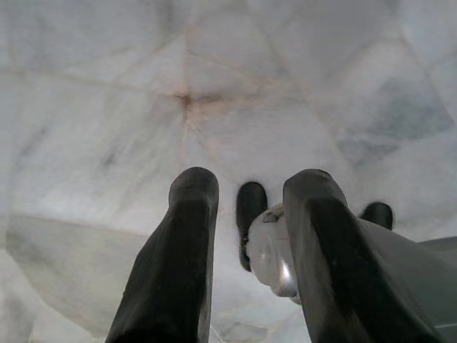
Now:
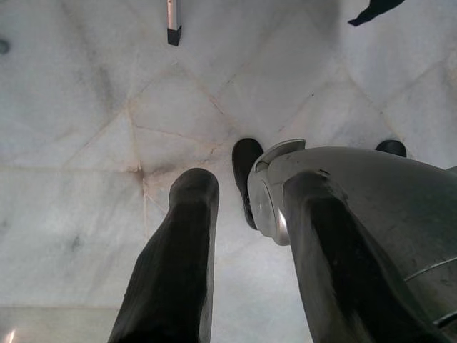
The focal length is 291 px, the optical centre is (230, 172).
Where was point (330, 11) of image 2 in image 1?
out of view
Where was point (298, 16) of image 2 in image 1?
out of view
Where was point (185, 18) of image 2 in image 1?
out of view
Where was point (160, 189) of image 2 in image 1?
[203, 117]
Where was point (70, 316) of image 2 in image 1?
[90, 235]
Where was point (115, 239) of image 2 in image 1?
[149, 162]
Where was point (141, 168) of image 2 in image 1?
[188, 94]
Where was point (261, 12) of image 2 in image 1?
out of view
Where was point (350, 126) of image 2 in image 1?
[396, 83]
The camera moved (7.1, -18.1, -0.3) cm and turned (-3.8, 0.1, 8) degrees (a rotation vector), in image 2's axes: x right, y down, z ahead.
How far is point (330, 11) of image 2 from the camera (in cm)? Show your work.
In image 1: out of view, so can't triangulate
Estimated depth ≈ 57.0 cm
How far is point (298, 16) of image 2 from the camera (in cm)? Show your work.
In image 1: out of view, so can't triangulate
Estimated depth ≈ 56.9 cm
